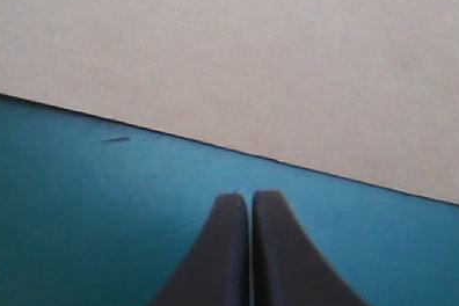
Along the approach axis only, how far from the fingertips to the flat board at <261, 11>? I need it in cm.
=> Approx. 11.8 centimetres.
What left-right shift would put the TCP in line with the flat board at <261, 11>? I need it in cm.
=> I'd say 0.6 centimetres right.
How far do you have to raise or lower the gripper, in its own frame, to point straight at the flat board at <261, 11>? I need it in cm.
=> Moving 2.0 centimetres up aligns it.
